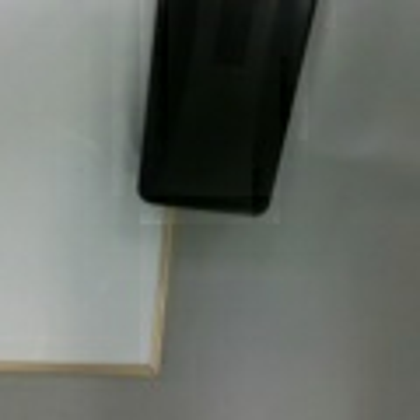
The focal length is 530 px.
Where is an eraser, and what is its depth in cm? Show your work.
Position in the image: (222, 106)
Edges: (148, 93), (287, 108)
Span in pixels = √((287 − 148)² + (108 − 93)²) = 140 px
Actual span ≈ 4.7 cm
Depth = focal length × actual span / span in pixels = 530 × 4.7 / 140 = 17.8 cm
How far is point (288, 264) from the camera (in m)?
0.255
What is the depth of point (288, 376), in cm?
28.0
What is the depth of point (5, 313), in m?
0.240
